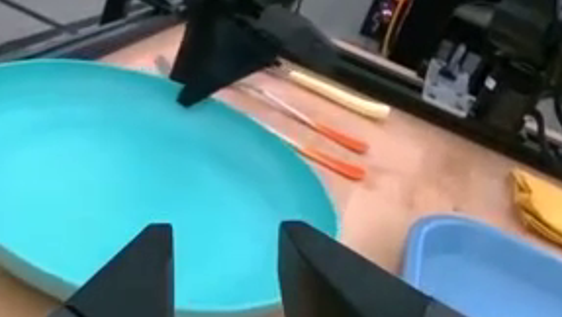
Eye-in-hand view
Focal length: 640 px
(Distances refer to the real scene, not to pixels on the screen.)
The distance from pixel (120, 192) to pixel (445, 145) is 0.399 m.
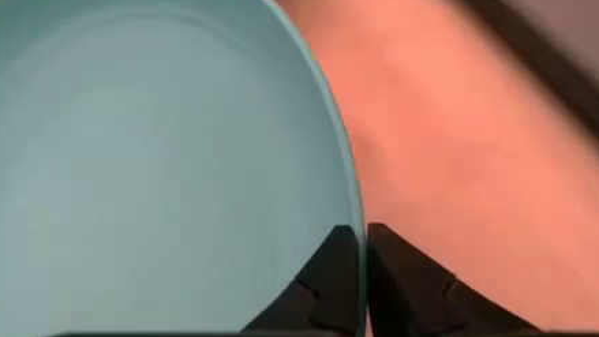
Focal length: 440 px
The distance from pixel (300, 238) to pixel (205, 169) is 0.042 m.
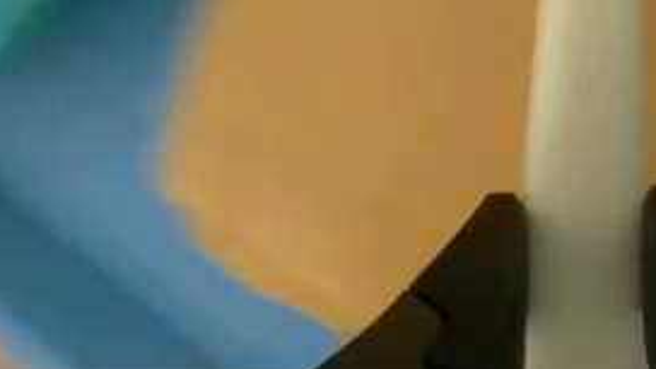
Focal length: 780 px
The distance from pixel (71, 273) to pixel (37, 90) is 0.047 m.
